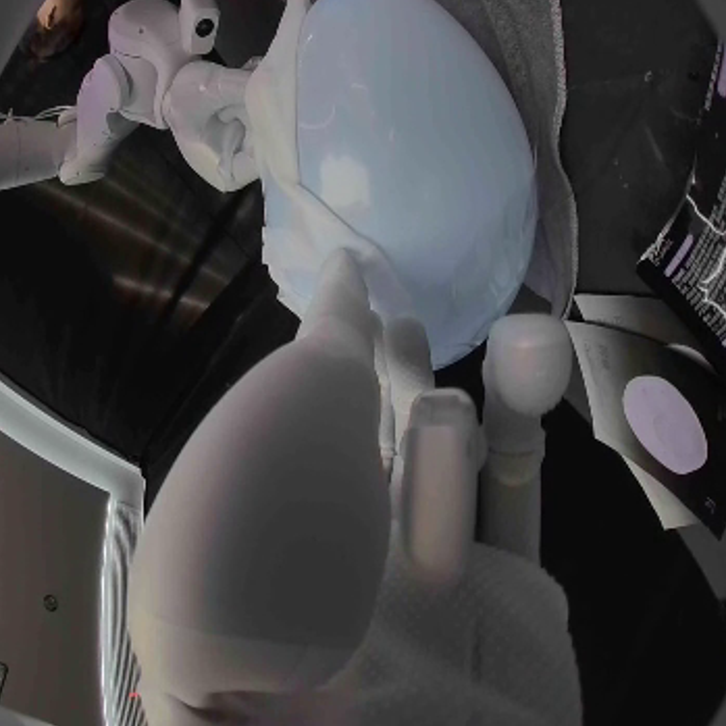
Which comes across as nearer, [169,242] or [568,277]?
[568,277]

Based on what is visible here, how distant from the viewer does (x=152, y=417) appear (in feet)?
4.335

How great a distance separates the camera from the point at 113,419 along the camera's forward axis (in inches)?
46.48

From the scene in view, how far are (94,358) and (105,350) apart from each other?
0.250 feet

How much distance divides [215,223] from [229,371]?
1.904 feet

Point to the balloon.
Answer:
[425, 127]

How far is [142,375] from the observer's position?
1175mm

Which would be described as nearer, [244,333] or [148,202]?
[148,202]

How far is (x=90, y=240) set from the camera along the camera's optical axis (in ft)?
2.482

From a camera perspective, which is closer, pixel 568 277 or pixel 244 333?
pixel 568 277

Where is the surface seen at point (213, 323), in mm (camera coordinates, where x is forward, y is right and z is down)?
(1275, -750, -167)

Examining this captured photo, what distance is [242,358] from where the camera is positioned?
1278mm

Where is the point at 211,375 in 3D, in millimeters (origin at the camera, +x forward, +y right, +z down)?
(1337, -800, 48)

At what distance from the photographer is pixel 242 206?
1073 millimetres

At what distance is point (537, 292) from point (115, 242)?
136.7 centimetres

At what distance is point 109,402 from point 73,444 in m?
0.330

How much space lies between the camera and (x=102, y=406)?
3.635 feet

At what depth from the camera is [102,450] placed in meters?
1.190
